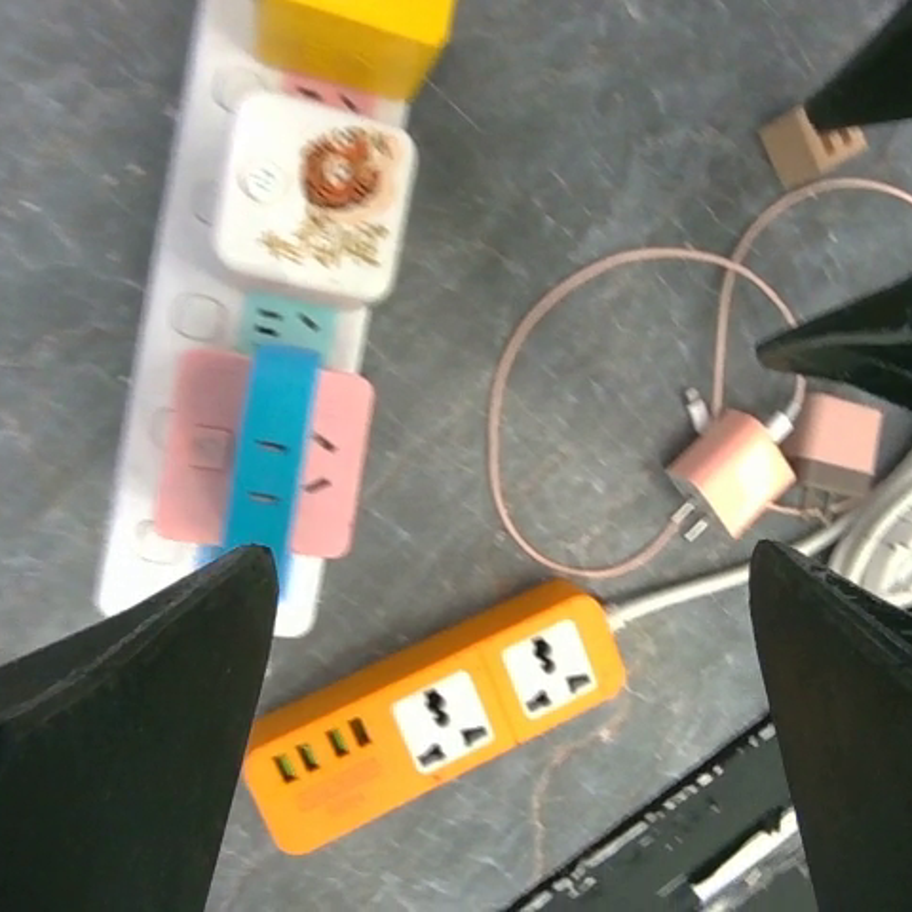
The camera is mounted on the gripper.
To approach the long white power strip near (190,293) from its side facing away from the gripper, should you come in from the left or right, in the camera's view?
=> left
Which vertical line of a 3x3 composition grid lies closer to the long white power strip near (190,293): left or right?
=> left
